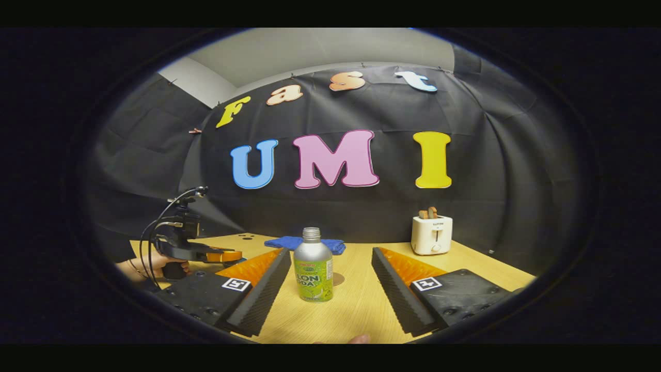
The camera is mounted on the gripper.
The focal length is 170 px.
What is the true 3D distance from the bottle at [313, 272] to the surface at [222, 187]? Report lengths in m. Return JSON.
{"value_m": 0.944}

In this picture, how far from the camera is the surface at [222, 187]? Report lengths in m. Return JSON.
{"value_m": 0.926}

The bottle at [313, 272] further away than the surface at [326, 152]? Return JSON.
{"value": false}

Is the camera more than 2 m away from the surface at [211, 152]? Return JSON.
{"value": false}

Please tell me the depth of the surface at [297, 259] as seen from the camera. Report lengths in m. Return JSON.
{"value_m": 0.279}

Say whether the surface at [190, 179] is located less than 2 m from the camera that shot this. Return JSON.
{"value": true}

